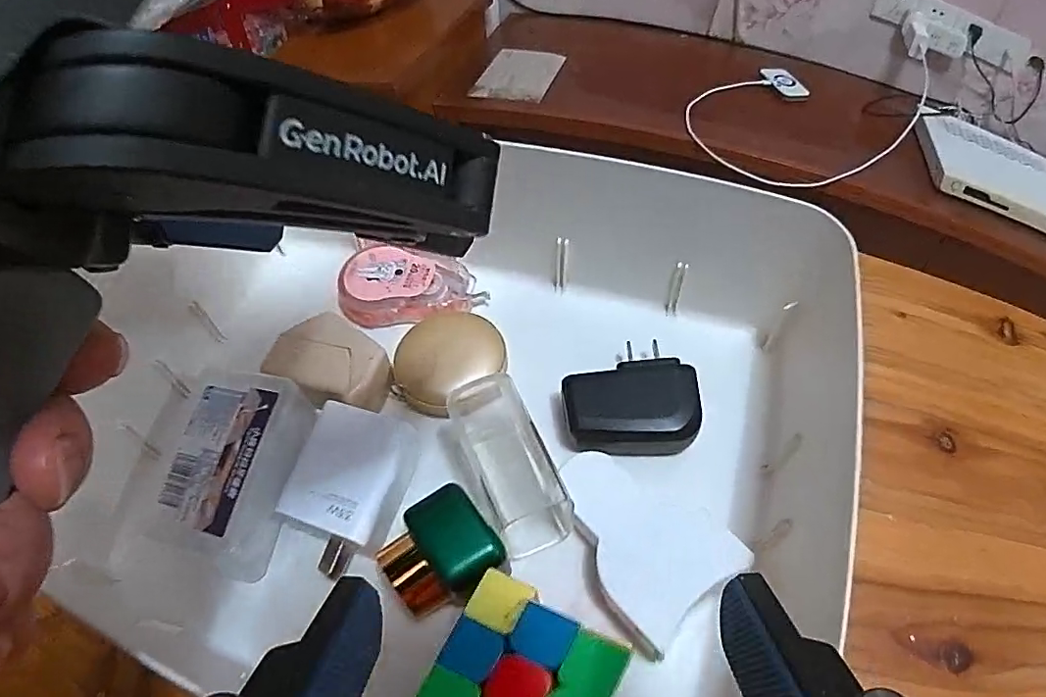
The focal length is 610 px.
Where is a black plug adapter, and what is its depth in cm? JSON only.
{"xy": [633, 407], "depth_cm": 25.0}
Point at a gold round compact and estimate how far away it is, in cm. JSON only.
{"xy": [452, 348], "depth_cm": 27.1}
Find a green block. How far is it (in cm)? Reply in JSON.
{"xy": [457, 534], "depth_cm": 21.1}
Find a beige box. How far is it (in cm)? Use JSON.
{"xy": [329, 358], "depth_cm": 26.1}
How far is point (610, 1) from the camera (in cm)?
97.6
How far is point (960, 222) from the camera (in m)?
0.75
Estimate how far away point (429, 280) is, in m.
0.29
